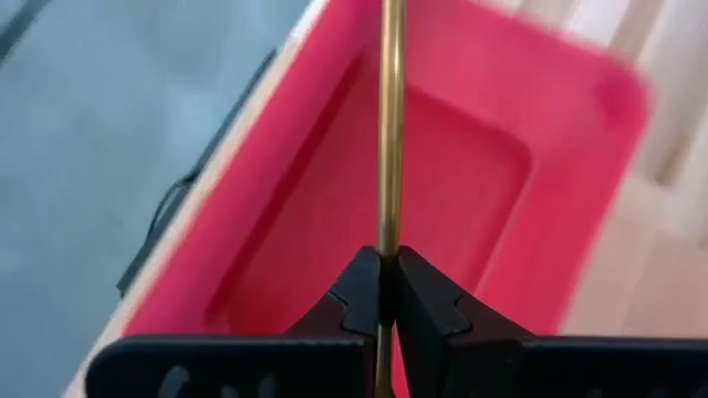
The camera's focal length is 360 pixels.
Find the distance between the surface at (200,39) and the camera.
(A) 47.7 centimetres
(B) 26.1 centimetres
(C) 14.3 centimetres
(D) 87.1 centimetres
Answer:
D
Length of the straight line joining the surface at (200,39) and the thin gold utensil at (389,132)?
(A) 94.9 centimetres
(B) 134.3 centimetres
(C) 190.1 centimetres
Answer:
A
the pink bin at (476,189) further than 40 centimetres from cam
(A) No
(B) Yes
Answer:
A
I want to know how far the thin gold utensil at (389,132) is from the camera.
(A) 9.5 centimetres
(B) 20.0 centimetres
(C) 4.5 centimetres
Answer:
A
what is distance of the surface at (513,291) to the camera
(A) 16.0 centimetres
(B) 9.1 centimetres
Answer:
A
